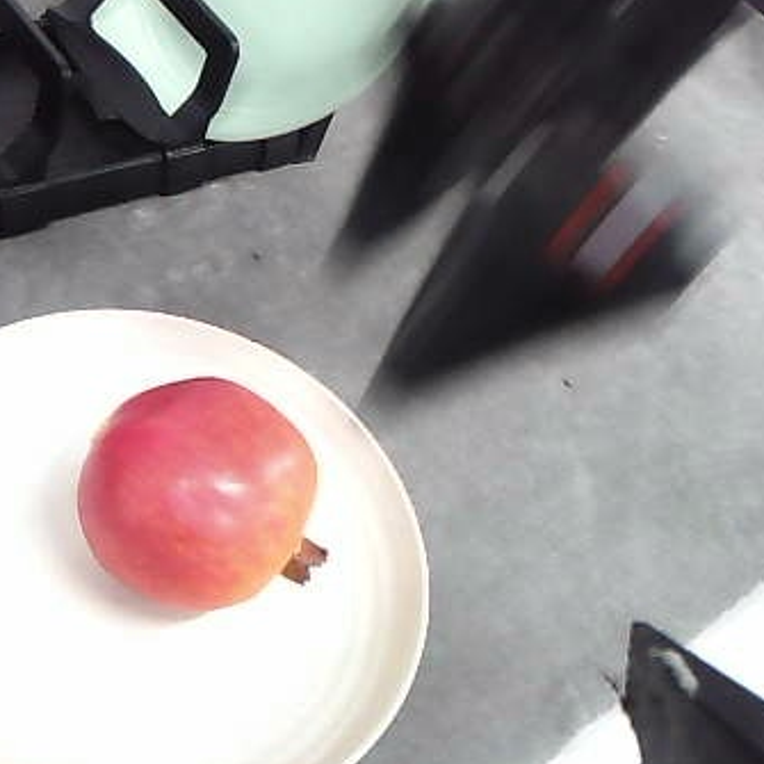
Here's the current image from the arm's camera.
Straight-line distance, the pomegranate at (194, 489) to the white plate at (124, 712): 3.3 inches.
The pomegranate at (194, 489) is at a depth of 12.6 inches.
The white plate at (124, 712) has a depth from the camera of 13.5 inches.
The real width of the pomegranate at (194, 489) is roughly 3.1 inches.
